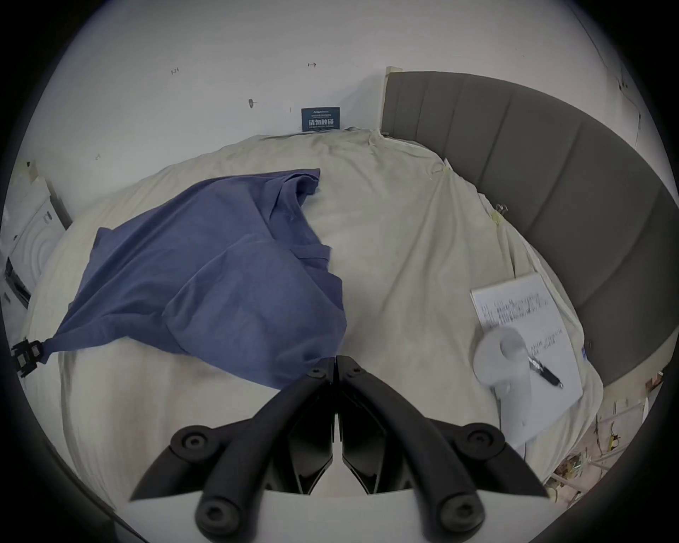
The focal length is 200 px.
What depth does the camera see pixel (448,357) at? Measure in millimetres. The camera is 178 millimetres from pixel (448,357).
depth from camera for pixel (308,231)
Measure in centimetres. Somewhere near 27 centimetres.
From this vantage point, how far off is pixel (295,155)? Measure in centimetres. 50 centimetres from the camera.
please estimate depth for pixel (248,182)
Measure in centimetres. It's about 31 centimetres away.
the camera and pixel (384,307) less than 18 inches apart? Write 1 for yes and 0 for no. 1
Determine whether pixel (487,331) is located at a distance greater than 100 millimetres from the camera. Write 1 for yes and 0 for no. 1
